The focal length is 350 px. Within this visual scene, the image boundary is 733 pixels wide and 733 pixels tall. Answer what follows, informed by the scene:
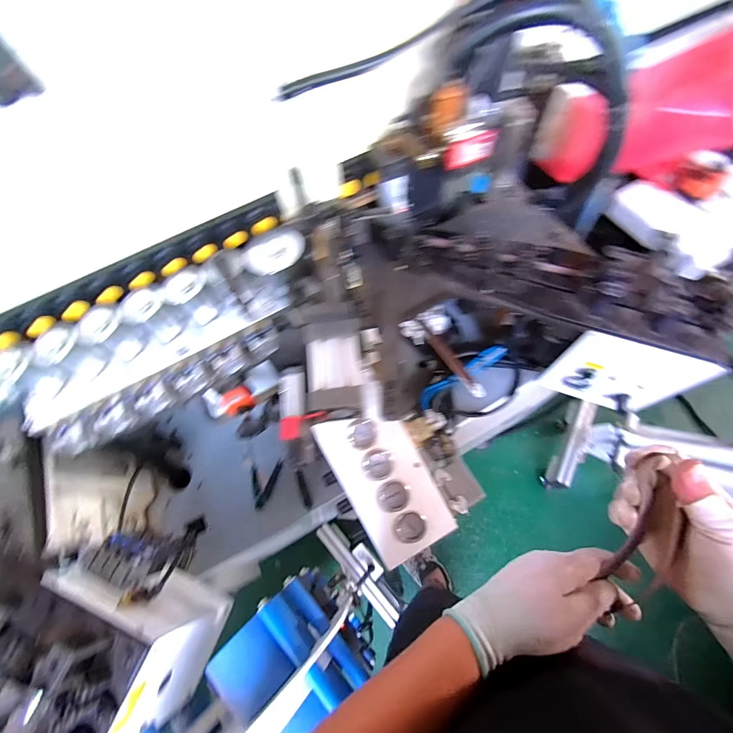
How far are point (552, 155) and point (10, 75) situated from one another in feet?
2.801

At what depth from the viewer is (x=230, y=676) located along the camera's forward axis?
0.461 m

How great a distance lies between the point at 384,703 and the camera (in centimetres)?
29.5

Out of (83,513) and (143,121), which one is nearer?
(83,513)

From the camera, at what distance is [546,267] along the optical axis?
592 millimetres

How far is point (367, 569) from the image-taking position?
109.1 centimetres

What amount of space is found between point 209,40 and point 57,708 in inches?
56.00

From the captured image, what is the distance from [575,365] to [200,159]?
1235 mm

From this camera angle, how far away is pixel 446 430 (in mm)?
794

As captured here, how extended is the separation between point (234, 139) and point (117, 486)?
3.512 feet

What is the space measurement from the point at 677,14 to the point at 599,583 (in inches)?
49.13

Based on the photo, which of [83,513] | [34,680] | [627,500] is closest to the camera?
[627,500]

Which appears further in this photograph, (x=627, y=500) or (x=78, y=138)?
(x=78, y=138)

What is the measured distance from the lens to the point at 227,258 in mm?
597

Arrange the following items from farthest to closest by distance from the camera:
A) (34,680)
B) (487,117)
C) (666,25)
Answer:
1. (666,25)
2. (487,117)
3. (34,680)

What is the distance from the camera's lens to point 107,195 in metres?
1.060

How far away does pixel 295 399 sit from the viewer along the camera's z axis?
19.46 inches

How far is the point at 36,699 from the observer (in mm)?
351

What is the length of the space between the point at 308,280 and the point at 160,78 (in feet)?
2.944

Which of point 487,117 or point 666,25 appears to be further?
point 666,25

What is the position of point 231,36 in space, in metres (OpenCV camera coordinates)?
(-0.383, -0.939, 0.995)

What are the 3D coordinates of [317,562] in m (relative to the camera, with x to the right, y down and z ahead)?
(-0.154, 0.620, 1.106)

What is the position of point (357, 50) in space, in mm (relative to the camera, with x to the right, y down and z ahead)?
(-27, -931, 1033)
